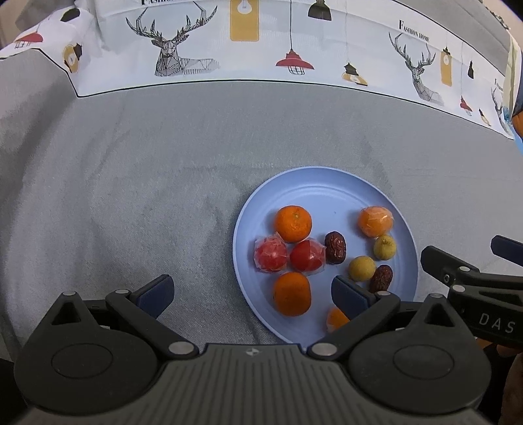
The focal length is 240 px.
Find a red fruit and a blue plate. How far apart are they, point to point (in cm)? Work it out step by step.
Red fruit: at (307, 256), depth ≈ 20.8 cm
Blue plate: at (333, 195), depth ≈ 27.1 cm
Gap in the image plane ≈ 7.4 cm
Depth gap = 27.1 - 20.8 = 6.3 cm
Total distance = sqrt(gap in the image plane^2 + depth gap^2) = sqrt(7.4^2 + 6.3^2) = 9.7 cm
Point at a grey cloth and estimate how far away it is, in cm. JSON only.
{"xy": [126, 188], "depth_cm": 25.1}
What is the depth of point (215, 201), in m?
0.258
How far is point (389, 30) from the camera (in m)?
0.401
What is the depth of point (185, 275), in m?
0.215
